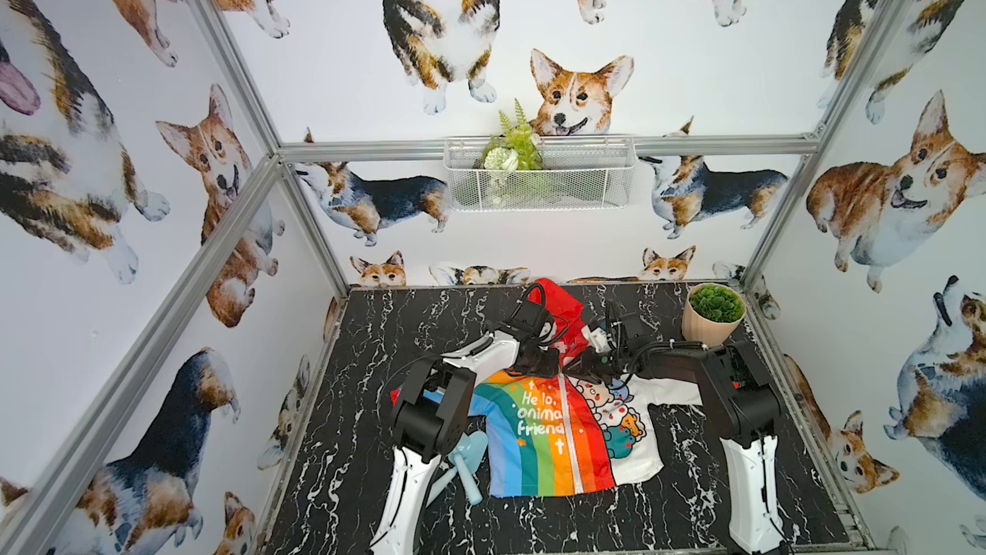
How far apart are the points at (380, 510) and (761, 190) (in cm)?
113.6
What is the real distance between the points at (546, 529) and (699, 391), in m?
0.41
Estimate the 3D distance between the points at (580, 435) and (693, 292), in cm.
46.3
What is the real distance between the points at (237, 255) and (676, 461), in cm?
97.2
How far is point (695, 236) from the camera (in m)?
1.15
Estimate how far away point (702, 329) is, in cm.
102.5
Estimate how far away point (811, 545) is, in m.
0.81
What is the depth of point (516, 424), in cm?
95.1
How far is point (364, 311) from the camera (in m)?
1.20
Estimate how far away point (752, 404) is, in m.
0.60
